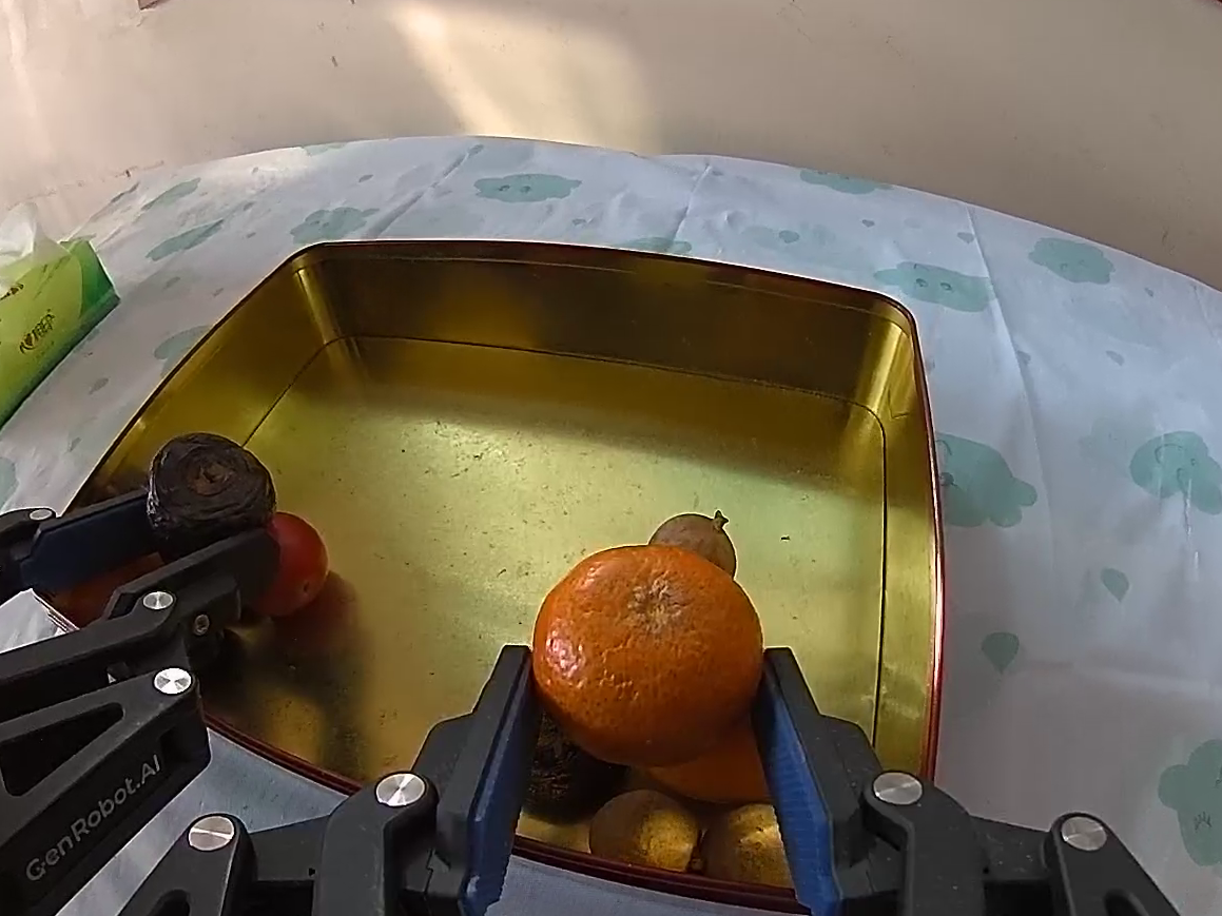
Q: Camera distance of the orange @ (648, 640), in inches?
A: 4 inches.
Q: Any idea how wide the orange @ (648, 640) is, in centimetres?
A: 4 centimetres.
